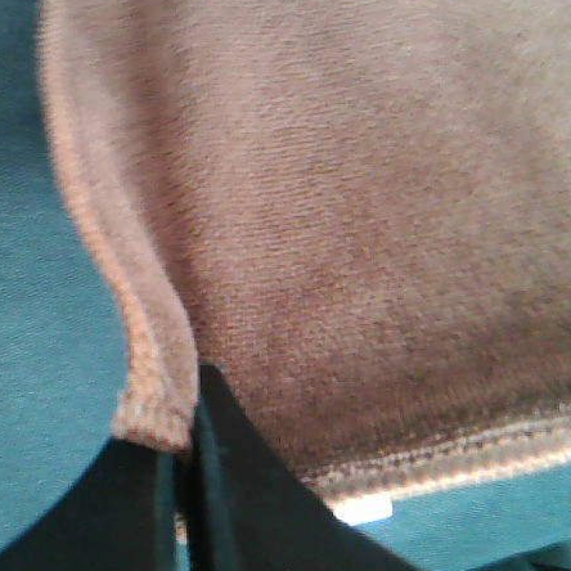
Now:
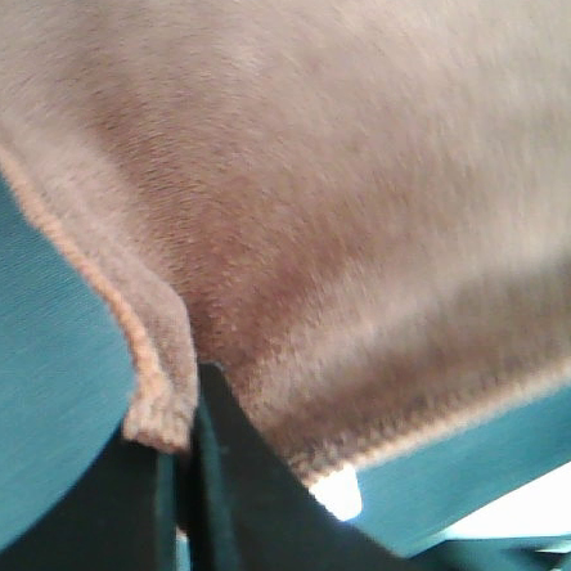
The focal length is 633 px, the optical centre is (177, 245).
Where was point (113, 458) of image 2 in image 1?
on the gripper
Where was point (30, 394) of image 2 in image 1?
hidden
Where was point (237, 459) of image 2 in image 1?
on the gripper
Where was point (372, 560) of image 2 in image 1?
on the gripper
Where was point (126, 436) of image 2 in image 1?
on the gripper
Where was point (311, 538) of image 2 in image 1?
on the gripper
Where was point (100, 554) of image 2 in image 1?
on the gripper
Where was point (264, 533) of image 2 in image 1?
on the gripper
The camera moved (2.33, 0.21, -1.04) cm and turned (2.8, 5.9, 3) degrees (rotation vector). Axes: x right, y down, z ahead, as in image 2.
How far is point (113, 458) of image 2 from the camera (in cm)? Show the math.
In image 1: it moves with the camera, so can't triangulate
Estimated depth ≈ 8.4 cm
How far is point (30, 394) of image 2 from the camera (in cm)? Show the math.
In image 1: hidden, so can't triangulate
Estimated depth ≈ 26.3 cm
